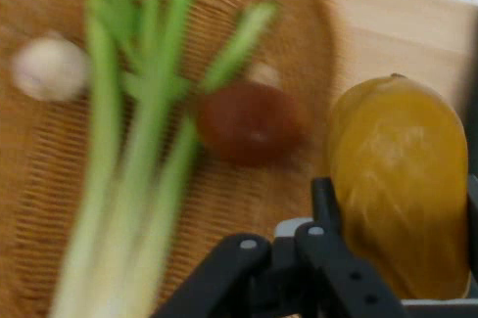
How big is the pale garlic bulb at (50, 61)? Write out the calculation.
True size ≈ 5.0 cm
Endpoints: (48, 101), (52, 34)
Size in the image = √((52 − 48)² + (101 − 34)²) = 67 px
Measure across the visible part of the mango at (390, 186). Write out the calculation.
True size ≈ 3.9 cm
Endpoints: (334, 188), (467, 185)
Size in the image = √((467 − 334)² + (188 − 185)²) = 133 px
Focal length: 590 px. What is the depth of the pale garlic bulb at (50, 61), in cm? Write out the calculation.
Distance = focal length × true size ÷ size in the image = 590 × 5.0 ÷ 67 = 44.0 cm
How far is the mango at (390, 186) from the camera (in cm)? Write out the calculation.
Distance = focal length × true size ÷ size in the image = 590 × 3.9 ÷ 133 = 17.3 cm
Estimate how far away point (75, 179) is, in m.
0.419
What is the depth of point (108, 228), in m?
0.382
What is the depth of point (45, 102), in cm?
42.7
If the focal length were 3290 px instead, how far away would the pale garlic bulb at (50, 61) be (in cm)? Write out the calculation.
Distance = focal length × true size ÷ size in the image = 3290 × 5.0 ÷ 67 = 245.5 cm
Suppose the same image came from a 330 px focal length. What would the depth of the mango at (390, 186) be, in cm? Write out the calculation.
Distance = focal length × true size ÷ size in the image = 330 × 3.9 ÷ 133 = 9.7 cm
